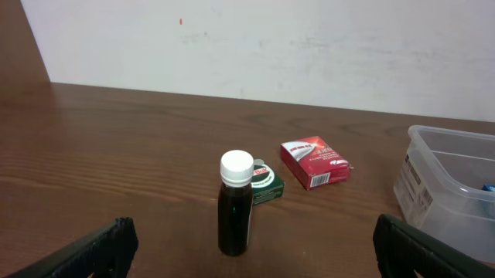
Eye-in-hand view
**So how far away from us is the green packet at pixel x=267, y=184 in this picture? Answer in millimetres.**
323 millimetres

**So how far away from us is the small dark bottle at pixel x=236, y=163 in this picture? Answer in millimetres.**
214 millimetres

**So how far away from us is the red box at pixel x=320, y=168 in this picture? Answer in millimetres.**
349 millimetres

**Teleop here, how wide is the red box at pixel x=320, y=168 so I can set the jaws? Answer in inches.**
3.1 inches

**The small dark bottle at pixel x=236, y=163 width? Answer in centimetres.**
3.1 centimetres

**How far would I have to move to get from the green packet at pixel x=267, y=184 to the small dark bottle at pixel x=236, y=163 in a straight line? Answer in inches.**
4.7 inches

